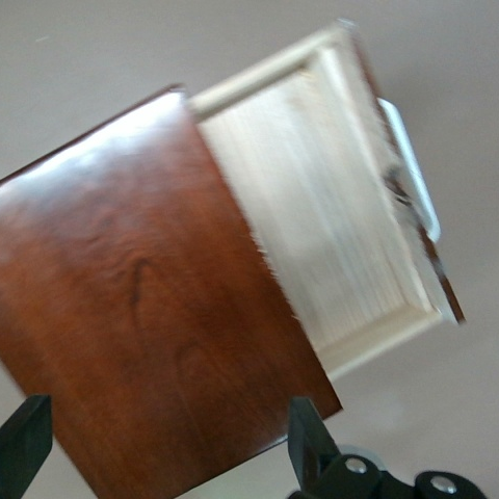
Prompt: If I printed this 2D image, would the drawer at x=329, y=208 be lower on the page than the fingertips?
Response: No

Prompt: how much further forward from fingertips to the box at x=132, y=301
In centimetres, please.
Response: 19.5 centimetres

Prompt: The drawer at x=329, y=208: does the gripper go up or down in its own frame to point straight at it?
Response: Up

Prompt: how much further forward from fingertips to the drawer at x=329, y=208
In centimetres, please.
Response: 29.6 centimetres

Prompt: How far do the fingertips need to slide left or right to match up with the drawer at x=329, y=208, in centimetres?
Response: Right 15.8 centimetres

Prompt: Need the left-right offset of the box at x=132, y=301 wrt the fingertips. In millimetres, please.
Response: Left 47 millimetres

